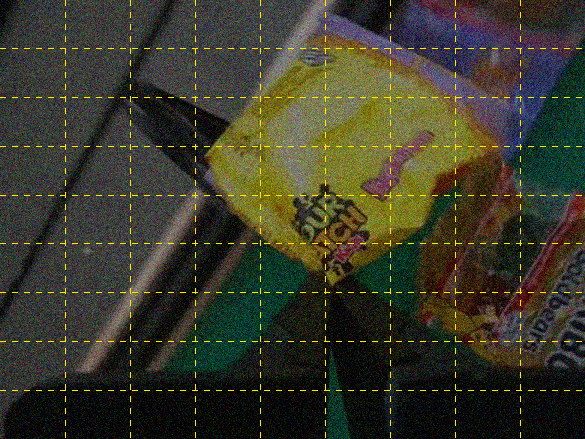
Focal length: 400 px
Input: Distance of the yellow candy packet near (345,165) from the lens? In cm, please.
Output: The camera is 9.9 centimeters from the yellow candy packet near (345,165).
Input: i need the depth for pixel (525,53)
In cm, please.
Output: Somewhere near 14.5 centimeters.
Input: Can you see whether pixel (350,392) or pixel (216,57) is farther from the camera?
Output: Looks like pixel (216,57).
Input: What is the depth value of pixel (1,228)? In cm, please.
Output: 197.1 centimeters.
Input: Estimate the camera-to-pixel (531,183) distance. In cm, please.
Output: 14.5 centimeters or so.
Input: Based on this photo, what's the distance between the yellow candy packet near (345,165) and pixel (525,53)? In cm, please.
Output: About 9.9 centimeters.
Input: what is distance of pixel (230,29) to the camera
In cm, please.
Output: 135.3 centimeters or so.
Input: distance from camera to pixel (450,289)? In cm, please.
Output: The camera is 15.1 centimeters from pixel (450,289).
